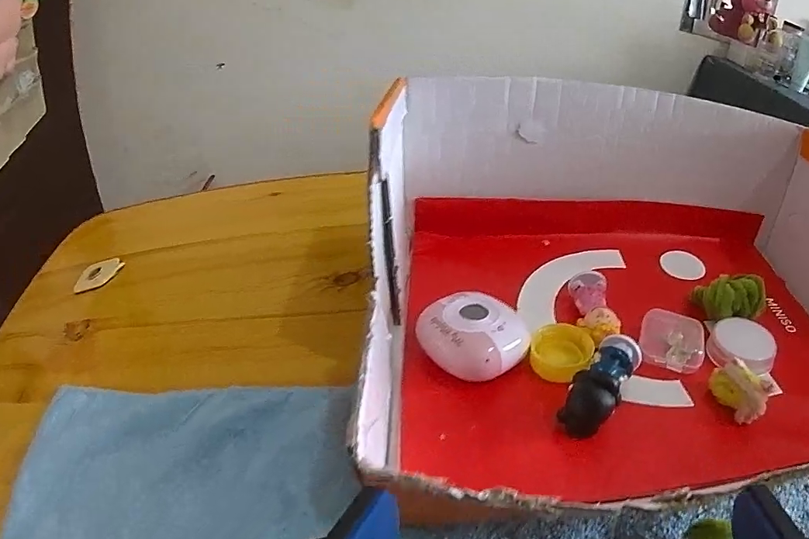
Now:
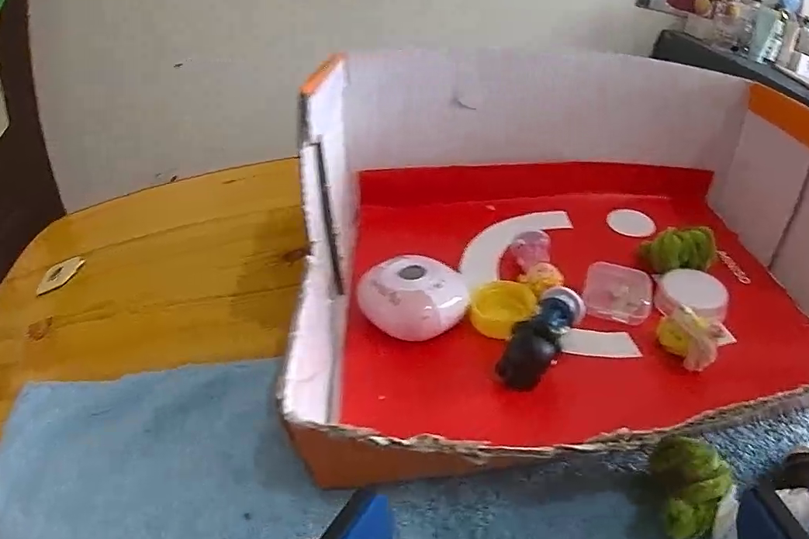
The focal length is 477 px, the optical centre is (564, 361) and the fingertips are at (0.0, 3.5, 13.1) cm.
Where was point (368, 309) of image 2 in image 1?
[429, 347]
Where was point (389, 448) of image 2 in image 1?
[464, 501]
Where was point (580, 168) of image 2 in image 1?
[634, 207]
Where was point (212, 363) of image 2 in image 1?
[262, 387]
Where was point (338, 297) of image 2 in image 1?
[396, 330]
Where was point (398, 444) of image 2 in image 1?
[473, 498]
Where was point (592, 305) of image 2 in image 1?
[648, 353]
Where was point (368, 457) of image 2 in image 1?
[438, 506]
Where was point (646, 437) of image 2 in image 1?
[702, 498]
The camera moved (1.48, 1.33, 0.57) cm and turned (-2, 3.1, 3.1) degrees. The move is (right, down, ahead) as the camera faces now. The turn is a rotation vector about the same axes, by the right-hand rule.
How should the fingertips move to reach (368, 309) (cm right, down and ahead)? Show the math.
Same point in image 1: (429, 347)
Lens distortion: too large to triangulate
Estimated depth ≈ 19.9 cm
Right of the camera ≈ -8.7 cm
Down from the camera ≈ -2.3 cm
From the fingertips = (right, down, depth) - fingertips = (-8.7, -2.3, 19.9) - (0.0, 3.5, 13.1) = (-8.7, -5.8, 6.8) cm
If I closed now, would that point be between the fingertips? no
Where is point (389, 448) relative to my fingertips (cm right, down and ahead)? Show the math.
Same point in image 1: (464, 501)
Lens distortion: too large to triangulate
Estimated depth ≈ 12.9 cm
Right of the camera ≈ -5.0 cm
Down from the camera ≈ 2.5 cm
From the fingertips = (right, down, depth) - fingertips = (-5.0, 2.5, 12.9) - (0.0, 3.5, 13.1) = (-5.0, -1.0, -0.2) cm
If I closed now, would that point be between the fingertips? maybe
